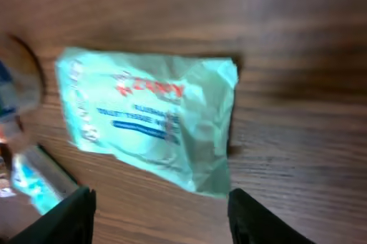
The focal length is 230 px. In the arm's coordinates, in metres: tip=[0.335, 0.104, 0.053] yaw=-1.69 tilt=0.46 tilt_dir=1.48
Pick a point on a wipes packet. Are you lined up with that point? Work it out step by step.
Wipes packet: at (147, 119)
Going straight down, the gripper lands at: (199, 150)
Offset right in the picture ≈ -0.033 m
Offset up in the picture ≈ 0.012 m
Picture right, in the arm's axes = (cos(yaw), sin(yaw)) = (cos(-1.69), sin(-1.69)) = (-0.119, -0.993)
Picture up, in the arm's axes = (-sin(yaw), cos(yaw)) = (0.993, -0.119)
Move = offset right × picture right + offset up × picture up = -0.033 × (-0.119, -0.993) + 0.012 × (0.993, -0.119) = (0.016, 0.031) m
New position = tip + move = (0.335, 0.104) + (0.016, 0.031) = (0.351, 0.135) m
Distance to move = √(0.016² + 0.031²) = 0.035 m
Lined up (within 0.02 m)? 0.035 ≥ 0.02, so no
